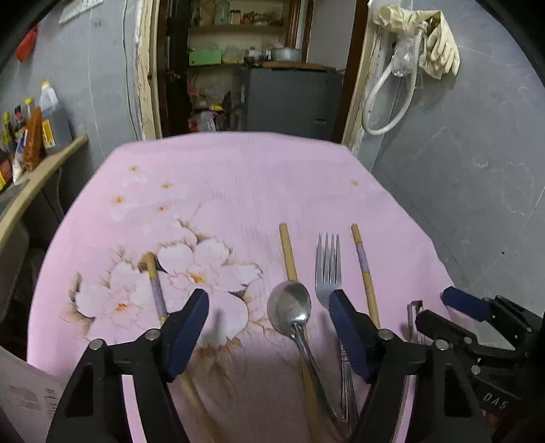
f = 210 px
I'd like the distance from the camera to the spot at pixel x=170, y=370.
Estimated at 5.6 cm.
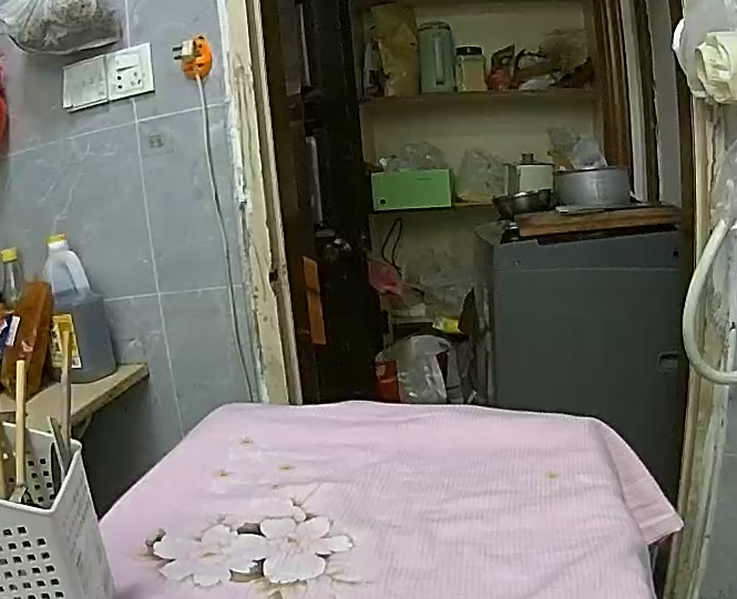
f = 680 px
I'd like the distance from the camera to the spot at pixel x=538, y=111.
Estimated at 226.7 cm.
